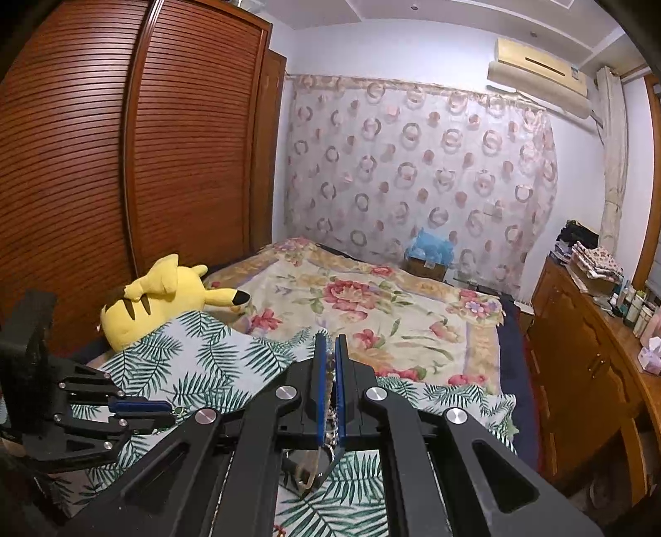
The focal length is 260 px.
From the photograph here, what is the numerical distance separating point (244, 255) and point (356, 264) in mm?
659

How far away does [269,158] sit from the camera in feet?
6.986

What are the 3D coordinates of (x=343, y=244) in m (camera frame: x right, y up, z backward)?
(0.112, 0.210, -2.274)

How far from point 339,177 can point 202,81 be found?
4.660 feet

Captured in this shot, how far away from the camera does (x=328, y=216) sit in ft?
7.332

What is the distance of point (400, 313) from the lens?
1084 mm

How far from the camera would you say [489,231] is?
168.4cm

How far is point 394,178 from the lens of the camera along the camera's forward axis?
1899mm

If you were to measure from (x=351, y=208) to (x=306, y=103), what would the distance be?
1.056 metres

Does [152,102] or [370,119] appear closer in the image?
[152,102]

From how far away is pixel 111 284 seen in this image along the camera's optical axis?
0.748m

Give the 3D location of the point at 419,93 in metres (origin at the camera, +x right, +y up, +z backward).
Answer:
(0.679, 1.361, -1.563)

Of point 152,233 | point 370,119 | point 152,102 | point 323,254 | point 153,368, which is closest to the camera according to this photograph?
point 153,368

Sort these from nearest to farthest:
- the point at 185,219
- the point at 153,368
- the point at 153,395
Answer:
the point at 153,395 < the point at 153,368 < the point at 185,219

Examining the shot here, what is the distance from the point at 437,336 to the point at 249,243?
1.148 m

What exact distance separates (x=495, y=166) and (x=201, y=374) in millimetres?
2063

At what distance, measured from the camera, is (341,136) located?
1935 millimetres

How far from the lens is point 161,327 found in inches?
17.28

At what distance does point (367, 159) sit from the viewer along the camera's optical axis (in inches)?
75.75

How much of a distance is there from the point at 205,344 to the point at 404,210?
1.839 metres

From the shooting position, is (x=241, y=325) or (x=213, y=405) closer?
(x=213, y=405)

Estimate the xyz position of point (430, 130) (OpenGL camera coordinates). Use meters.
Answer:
(0.753, 1.058, -1.645)

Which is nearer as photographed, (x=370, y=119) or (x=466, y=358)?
(x=466, y=358)
